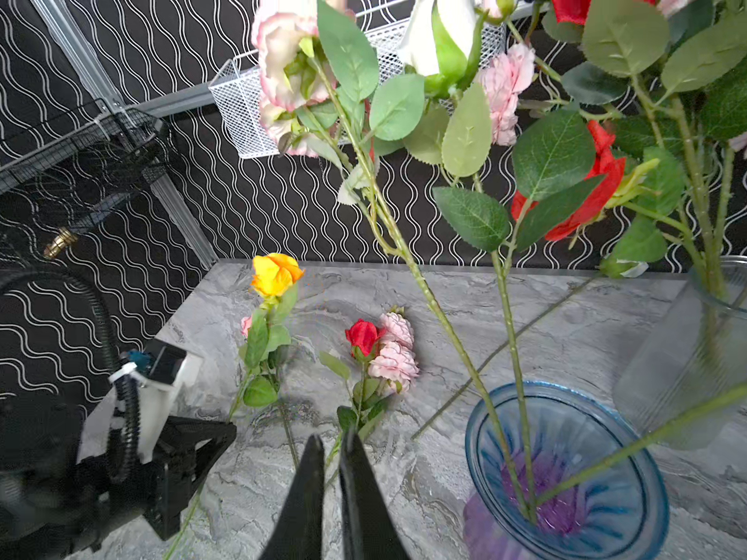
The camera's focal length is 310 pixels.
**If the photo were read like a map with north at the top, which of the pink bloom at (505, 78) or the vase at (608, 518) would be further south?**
the vase

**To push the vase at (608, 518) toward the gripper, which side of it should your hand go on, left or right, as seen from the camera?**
right

